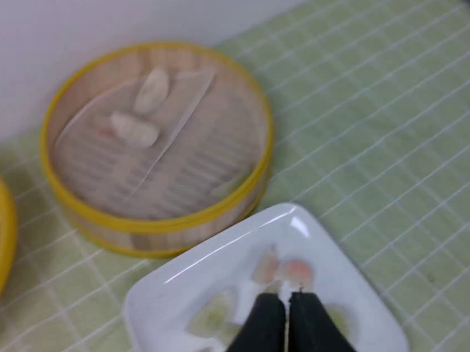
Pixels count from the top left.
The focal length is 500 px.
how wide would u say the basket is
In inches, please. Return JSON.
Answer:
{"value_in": 10.5}
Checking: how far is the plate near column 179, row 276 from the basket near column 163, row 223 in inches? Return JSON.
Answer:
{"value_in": 2.7}
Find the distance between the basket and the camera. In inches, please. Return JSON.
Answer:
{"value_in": 20.3}
